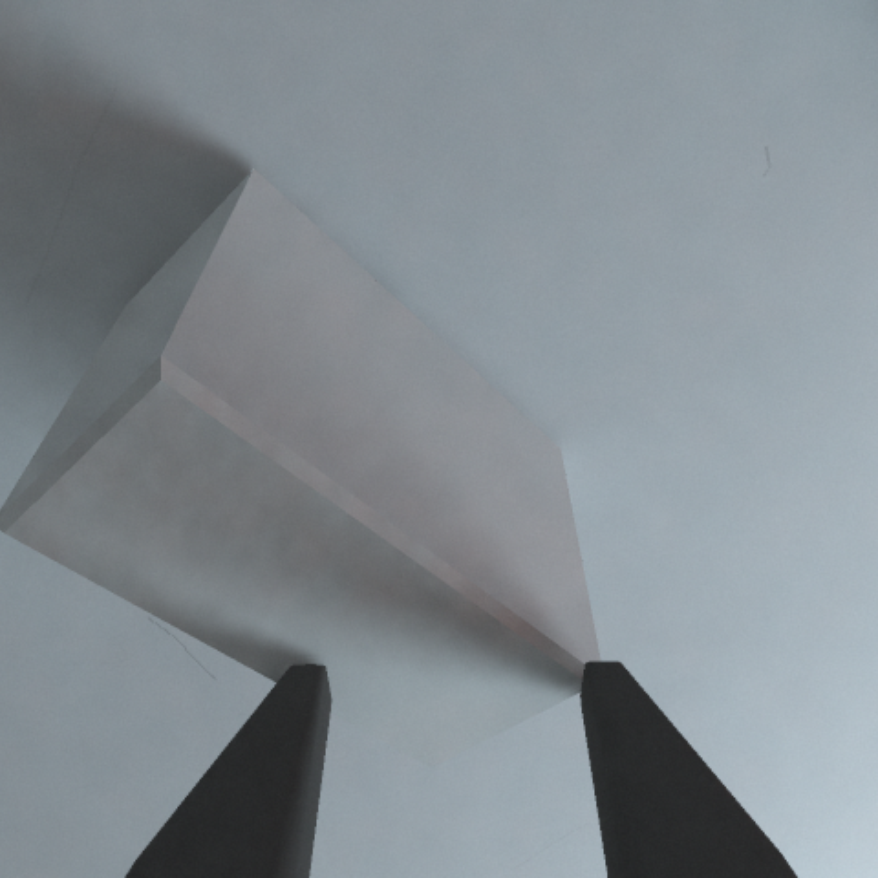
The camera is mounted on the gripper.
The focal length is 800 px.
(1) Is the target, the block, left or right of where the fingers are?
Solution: left
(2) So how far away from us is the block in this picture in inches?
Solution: 3.5 in
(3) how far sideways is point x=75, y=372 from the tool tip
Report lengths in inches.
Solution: 2.6 in to the left
